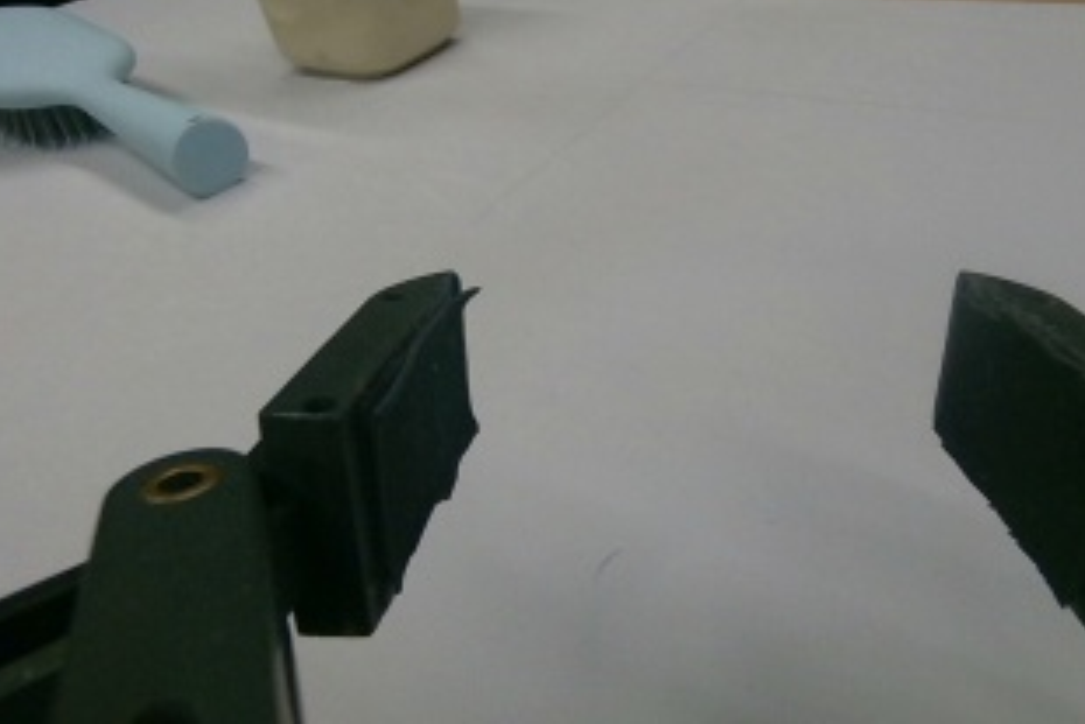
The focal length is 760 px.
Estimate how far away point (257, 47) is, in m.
0.446
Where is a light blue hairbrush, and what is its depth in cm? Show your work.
Location: (33, 68)
Endpoints: (68, 145), (100, 31)
Span in the image = sqrt((100 - 68)**2 + (145 - 31)**2) = 118 px
Real span ~ 5.6 cm
Distance from the camera = focal length * real span / span in the image = 760 * 5.6 / 118 = 36.1 cm
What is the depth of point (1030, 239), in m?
0.232
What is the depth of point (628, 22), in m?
0.426
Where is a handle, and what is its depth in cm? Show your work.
Location: (183, 138)
Endpoints: (149, 161), (178, 102)
Span in the image = sqrt((178 - 149)**2 + (161 - 102)**2) = 66 px
Real span ~ 2.6 cm
Distance from the camera = focal length * real span / span in the image = 760 * 2.6 / 66 = 29.9 cm
